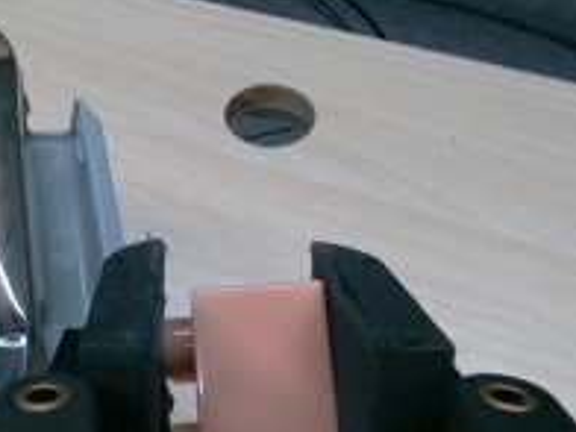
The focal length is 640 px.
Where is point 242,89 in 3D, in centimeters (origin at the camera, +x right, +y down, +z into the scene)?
(-2.7, -7.2, 37.0)

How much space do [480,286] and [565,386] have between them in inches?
2.07

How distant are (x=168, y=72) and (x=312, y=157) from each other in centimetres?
10.4

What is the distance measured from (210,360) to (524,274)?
24.5 cm

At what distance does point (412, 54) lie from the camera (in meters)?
0.397

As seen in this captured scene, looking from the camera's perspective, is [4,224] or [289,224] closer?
[4,224]

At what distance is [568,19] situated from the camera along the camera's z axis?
149.9 cm

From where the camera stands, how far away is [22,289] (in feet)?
0.446

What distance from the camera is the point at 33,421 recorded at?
0.202 feet

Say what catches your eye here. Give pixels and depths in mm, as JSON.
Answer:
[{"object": "pink brick", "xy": [268, 430], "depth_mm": 87}]

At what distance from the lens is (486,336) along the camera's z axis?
285 mm

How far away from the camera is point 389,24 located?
1.452 meters

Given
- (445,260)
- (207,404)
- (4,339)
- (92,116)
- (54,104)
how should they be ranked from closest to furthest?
(207,404), (4,339), (92,116), (445,260), (54,104)

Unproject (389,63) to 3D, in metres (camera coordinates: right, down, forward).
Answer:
(0.057, -0.088, 0.391)

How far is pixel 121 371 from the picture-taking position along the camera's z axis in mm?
72

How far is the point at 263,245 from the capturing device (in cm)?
30.5

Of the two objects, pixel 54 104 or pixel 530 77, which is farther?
pixel 530 77

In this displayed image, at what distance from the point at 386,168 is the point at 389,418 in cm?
27.0
